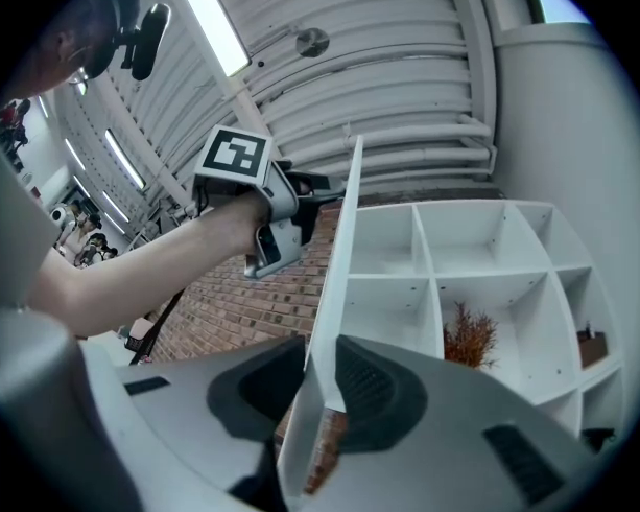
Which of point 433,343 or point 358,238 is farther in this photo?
point 358,238

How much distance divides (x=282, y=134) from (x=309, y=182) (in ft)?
5.073

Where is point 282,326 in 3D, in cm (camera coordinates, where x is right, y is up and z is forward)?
(-18.6, -35.1, 73.6)

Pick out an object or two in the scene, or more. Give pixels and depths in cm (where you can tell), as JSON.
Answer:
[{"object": "white shelving", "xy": [433, 249], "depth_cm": 62.8}, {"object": "cabinet door", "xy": [339, 270]}]

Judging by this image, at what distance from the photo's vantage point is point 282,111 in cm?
108.5

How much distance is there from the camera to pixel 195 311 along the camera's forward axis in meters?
1.029

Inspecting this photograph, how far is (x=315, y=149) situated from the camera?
100.4 centimetres

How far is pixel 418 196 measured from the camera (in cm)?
101.9

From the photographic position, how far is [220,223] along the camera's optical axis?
14.3cm

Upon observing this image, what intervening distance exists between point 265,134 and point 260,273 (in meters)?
1.617

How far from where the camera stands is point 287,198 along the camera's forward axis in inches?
5.80

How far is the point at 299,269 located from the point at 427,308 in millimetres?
717

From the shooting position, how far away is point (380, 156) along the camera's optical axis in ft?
3.064

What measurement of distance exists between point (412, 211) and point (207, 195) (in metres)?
0.621

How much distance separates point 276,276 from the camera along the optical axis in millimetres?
970

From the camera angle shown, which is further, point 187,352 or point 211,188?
point 187,352

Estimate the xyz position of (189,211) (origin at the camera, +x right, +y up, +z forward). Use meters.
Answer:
(-1.953, 0.666, 1.918)

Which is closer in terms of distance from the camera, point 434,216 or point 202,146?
point 434,216
